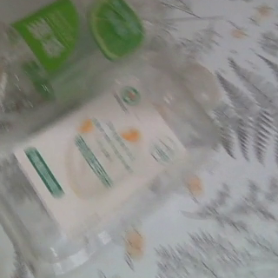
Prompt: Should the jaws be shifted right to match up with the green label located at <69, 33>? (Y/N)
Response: N.

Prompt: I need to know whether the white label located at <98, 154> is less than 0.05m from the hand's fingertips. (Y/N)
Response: N.

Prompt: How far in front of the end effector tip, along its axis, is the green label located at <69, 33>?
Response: Approx. 13.6cm.

